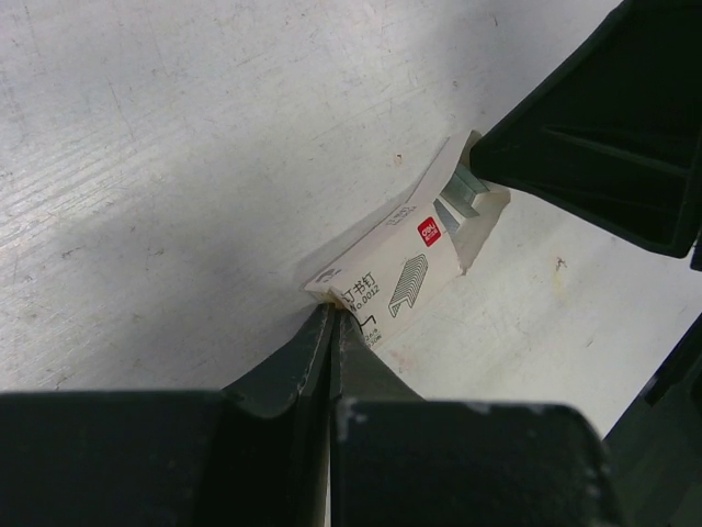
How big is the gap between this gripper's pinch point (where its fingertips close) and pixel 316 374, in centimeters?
6.2

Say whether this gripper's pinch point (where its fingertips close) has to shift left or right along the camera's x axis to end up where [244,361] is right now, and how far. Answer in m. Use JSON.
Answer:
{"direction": "left", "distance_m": 0.029}

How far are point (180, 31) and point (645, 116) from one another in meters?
0.131

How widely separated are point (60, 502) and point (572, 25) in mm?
257

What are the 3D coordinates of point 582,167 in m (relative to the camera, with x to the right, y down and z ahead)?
(0.072, -0.031, 0.131)

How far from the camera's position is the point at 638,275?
0.245 meters

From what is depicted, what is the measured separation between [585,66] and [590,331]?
6.11 inches

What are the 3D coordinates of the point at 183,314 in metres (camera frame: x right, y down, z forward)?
(-0.050, 0.014, 0.130)

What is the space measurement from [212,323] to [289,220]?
0.041m

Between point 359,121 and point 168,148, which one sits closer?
point 168,148

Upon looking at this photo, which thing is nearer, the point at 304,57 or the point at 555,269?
the point at 304,57

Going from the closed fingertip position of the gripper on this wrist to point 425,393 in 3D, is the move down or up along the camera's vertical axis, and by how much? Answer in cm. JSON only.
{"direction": "down", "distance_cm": 3.4}

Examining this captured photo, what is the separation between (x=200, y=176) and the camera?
13.1 cm

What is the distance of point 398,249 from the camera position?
0.146m

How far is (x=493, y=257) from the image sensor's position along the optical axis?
19.0 centimetres

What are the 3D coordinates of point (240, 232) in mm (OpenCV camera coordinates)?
(-34, -11, 137)

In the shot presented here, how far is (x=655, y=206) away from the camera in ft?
0.391

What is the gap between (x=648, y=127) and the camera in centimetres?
11.2

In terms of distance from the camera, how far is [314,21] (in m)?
0.145

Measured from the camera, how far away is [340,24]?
0.149 meters

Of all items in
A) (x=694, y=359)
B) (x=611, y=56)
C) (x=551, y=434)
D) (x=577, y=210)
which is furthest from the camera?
(x=694, y=359)

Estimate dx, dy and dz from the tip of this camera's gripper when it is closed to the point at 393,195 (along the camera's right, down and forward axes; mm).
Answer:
(22, -44, 14)

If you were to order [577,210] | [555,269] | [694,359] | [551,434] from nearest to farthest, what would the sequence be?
[551,434]
[577,210]
[555,269]
[694,359]

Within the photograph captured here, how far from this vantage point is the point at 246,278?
13.9 centimetres

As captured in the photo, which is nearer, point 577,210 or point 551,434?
point 551,434

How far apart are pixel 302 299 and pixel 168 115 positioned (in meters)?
0.070

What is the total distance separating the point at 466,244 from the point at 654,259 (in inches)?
6.17
